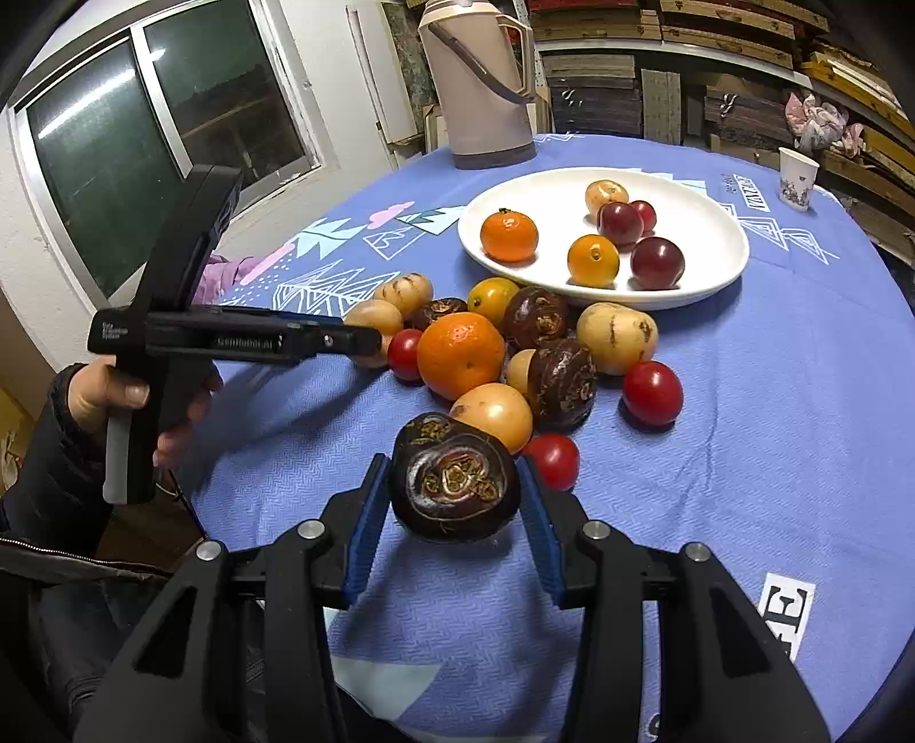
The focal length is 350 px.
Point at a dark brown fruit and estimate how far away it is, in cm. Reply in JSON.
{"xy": [455, 478], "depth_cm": 10.2}
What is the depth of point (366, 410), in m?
0.211
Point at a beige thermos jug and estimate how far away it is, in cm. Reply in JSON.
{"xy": [481, 86], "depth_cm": 41.8}
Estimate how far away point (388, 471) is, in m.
0.109
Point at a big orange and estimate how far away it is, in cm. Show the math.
Location: (461, 355)
Edge pixels: (419, 373), (500, 334)
Size in pixels = √((500 - 419)² + (373 - 334)²) = 90 px
Actual size ≈ 4.7 cm
Depth = focal length × actual size / size in pixels = 350 × 4.7 / 90 = 18.3 cm
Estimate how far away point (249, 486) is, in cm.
18.7
